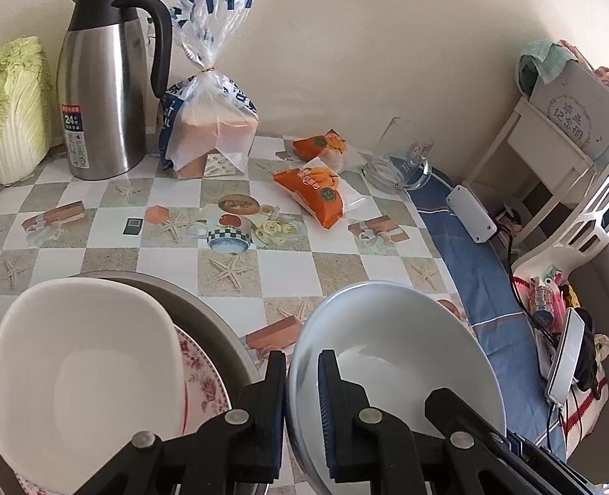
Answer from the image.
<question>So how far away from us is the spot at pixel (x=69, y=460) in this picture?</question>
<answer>around 10.2 cm</answer>
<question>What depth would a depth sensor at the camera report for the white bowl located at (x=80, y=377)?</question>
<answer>around 12.2 cm</answer>
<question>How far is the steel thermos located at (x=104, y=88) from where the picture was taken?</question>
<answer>around 25.3 cm</answer>
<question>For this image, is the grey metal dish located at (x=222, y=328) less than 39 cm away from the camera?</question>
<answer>yes</answer>
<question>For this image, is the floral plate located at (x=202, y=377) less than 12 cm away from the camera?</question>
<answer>no</answer>
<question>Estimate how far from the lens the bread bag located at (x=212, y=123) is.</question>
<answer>around 30.8 cm</answer>
